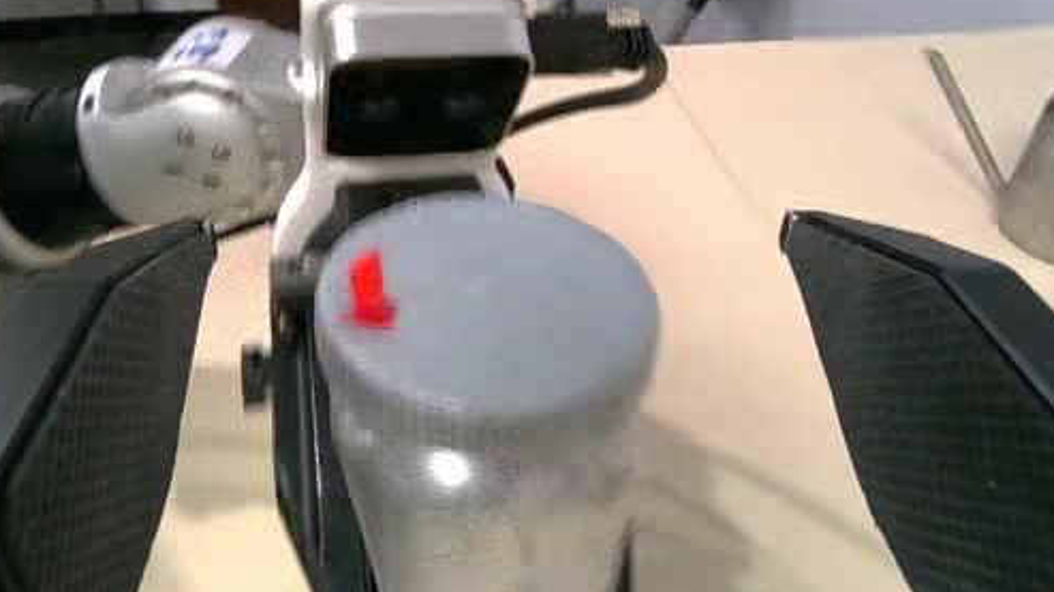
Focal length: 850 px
[INFO] depth reading for the lid near (477,317): 93 mm
[INFO] the lid near (477,317) width, estimated: 40 mm
